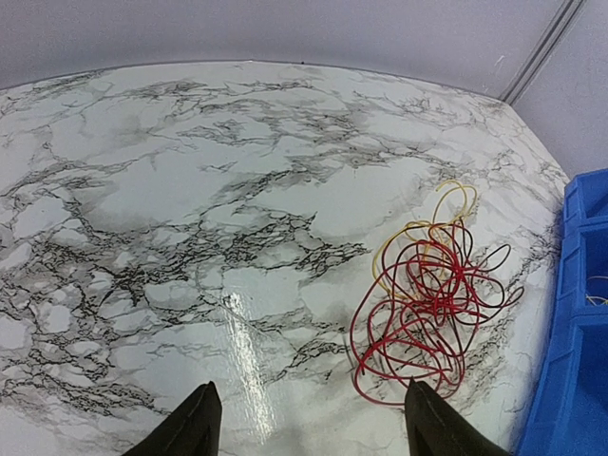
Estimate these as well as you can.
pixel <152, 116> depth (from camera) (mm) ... 302
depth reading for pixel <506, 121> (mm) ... 552
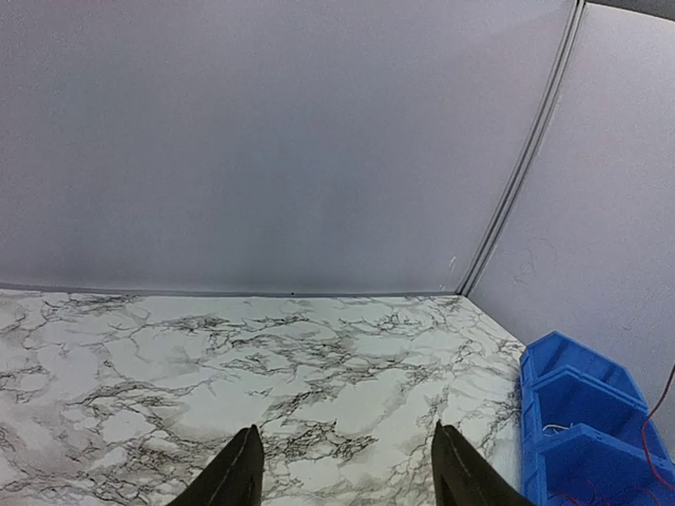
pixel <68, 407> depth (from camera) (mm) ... 274
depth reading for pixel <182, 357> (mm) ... 416
